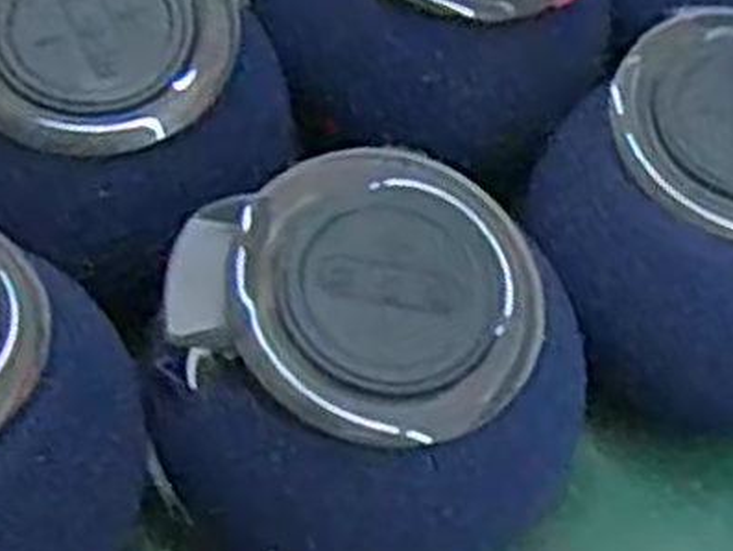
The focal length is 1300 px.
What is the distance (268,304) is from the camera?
362mm

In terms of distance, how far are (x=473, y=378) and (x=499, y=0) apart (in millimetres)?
159

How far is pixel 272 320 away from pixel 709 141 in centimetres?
15.9

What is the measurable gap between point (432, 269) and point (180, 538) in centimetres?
12.5

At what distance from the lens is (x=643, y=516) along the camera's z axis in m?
0.445

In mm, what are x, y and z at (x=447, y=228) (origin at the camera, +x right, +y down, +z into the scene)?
(24, -14, 387)

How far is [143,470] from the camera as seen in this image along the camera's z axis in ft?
1.354

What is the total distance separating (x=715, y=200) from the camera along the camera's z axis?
0.414m

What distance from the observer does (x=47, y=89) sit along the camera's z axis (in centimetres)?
41.5

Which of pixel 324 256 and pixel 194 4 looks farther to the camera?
pixel 194 4

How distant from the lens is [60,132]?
0.416 meters

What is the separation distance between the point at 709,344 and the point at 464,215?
0.348 ft

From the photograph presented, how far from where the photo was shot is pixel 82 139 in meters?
0.416

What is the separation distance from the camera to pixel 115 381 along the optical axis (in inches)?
16.02

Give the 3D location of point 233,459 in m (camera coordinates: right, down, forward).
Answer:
(-0.042, 0.058, 0.414)

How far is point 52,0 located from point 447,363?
0.178 m

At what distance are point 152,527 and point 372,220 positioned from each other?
12.4cm

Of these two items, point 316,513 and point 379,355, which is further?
point 316,513

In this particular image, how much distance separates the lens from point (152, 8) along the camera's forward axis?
0.433 metres

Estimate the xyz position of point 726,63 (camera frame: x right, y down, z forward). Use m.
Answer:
(0.121, -0.071, 0.433)
